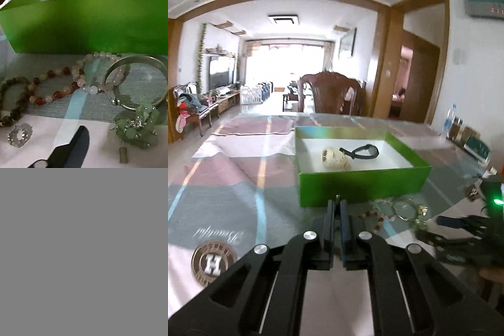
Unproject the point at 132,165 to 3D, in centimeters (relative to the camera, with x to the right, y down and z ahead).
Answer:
(3.1, 5.8, 11.8)

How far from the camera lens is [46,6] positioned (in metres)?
0.18

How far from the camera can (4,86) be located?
219 millimetres

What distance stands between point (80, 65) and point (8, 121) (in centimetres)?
9.9

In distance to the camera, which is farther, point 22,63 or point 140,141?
point 22,63

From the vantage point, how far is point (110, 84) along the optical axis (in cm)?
17.4

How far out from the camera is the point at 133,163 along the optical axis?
0.12 metres

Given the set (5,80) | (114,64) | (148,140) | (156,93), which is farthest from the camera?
(5,80)

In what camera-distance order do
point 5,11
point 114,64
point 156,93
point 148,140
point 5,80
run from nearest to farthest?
point 148,140 < point 156,93 < point 114,64 < point 5,11 < point 5,80

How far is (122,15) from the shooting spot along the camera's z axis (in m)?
0.16

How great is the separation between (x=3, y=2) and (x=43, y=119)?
3.88m

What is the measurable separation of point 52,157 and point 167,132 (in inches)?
3.43

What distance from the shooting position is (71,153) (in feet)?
0.30

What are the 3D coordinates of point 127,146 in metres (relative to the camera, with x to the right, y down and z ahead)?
(0.031, 0.047, 0.129)

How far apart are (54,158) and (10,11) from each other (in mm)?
189

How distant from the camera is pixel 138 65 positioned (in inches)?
7.08

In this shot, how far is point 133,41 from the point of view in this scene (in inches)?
6.96

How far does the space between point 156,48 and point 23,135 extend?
6.21 inches

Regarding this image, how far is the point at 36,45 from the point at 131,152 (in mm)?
179

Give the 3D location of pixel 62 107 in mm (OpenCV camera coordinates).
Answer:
(-20, 22, 174)

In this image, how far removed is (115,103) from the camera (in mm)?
156

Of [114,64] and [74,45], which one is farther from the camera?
[74,45]
